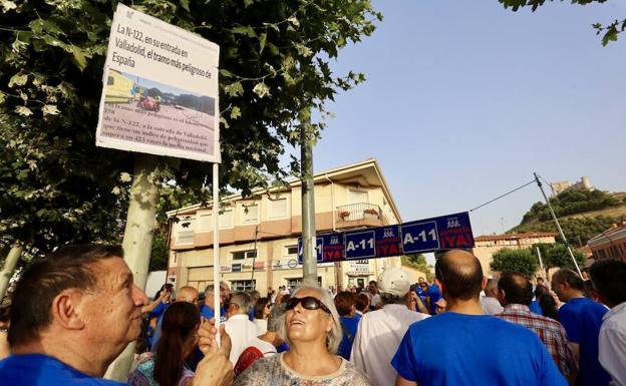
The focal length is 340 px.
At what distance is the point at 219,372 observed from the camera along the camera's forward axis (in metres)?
1.63

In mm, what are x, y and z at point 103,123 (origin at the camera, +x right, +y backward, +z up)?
(-1442, -2336, 477)

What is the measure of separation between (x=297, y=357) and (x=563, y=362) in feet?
8.68

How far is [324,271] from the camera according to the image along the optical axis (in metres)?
23.9

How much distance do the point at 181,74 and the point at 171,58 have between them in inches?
5.3

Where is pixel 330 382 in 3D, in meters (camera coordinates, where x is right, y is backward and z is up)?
(0.10, -1.98, -1.11)

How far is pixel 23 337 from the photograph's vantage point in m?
1.14

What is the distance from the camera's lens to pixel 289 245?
2552 cm

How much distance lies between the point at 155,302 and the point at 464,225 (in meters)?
9.42

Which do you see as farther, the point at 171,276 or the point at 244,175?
the point at 171,276

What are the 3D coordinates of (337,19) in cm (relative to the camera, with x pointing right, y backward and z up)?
(35, -480, 246)

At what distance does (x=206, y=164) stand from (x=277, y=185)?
110cm

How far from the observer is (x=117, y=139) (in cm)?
236

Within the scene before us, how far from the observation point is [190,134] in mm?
2572

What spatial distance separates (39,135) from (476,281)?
16.3 feet

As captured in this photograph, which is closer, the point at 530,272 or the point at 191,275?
the point at 191,275

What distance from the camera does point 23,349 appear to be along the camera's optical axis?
3.66 ft

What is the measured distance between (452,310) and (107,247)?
2.08m

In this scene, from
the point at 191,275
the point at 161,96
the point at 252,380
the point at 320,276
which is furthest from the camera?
the point at 191,275

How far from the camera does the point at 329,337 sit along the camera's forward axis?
8.09 feet

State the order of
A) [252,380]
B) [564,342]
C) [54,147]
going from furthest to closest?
[54,147] > [564,342] > [252,380]

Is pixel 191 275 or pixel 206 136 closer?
pixel 206 136

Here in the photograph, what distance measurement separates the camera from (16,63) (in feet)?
10.7
